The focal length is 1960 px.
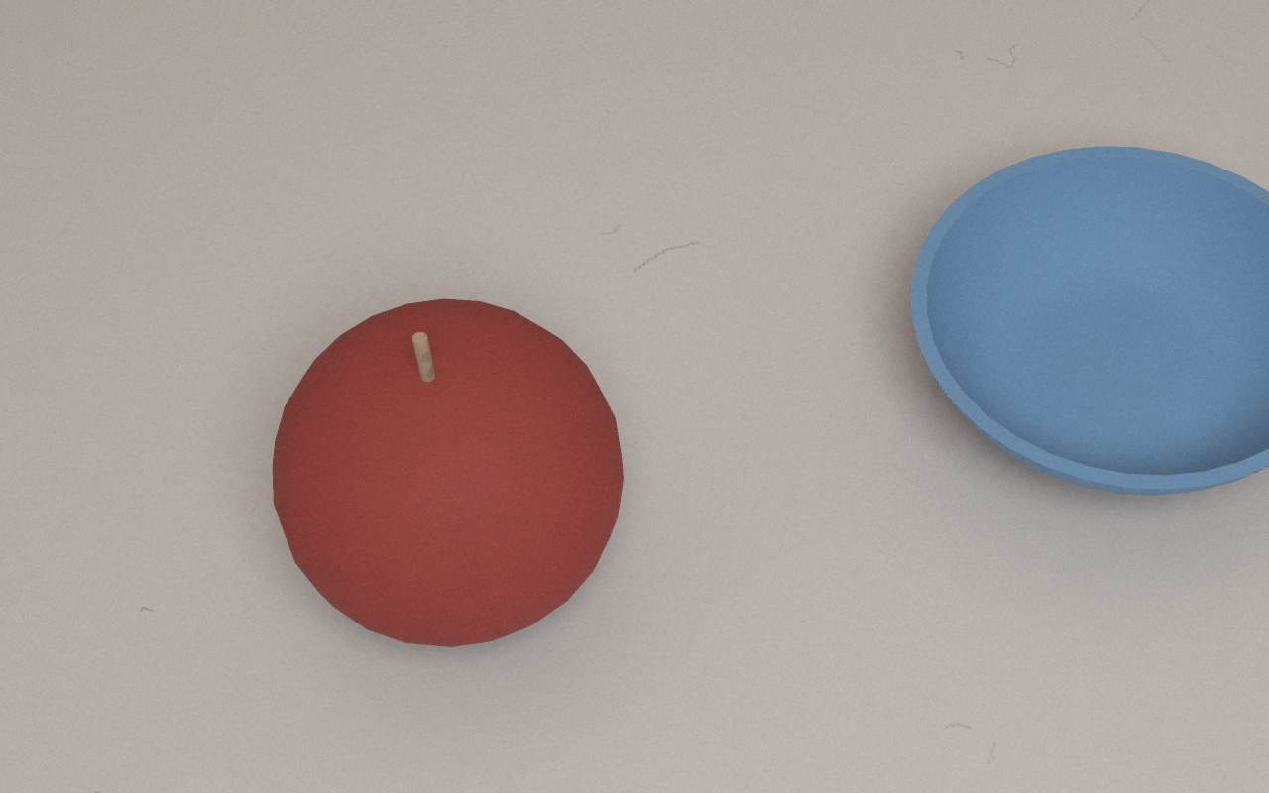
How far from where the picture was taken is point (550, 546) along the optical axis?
0.328 m

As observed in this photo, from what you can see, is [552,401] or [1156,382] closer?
[552,401]

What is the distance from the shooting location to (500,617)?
1.092ft

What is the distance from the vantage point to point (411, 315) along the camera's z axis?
339mm

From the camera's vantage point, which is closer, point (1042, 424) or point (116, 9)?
point (1042, 424)

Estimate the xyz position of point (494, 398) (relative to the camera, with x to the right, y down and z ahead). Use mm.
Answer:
(-23, 0, 325)

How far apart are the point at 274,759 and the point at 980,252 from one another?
0.555 feet

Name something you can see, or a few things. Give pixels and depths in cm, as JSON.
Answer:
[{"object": "bowl", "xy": [1105, 317], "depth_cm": 39.4}]

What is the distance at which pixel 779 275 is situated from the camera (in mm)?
410

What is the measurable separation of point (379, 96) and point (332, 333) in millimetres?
69

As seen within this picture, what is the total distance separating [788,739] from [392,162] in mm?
164

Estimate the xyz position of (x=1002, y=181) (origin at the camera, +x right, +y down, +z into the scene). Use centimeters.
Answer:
(7.4, -4.3, 39.2)

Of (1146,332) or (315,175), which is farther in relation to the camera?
(315,175)

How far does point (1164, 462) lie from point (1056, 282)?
0.048m

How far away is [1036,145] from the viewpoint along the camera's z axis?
429mm

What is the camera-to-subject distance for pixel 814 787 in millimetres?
341

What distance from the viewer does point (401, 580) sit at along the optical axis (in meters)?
0.324

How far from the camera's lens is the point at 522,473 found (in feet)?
1.058
